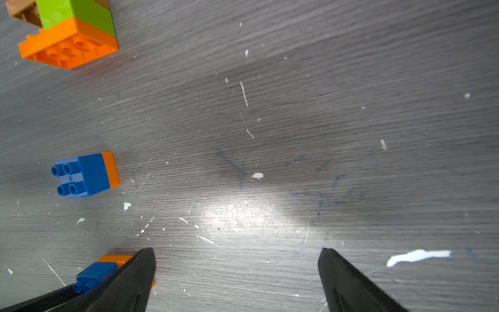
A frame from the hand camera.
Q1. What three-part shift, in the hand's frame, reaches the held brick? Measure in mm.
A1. left: 142, down: 80, forward: 39

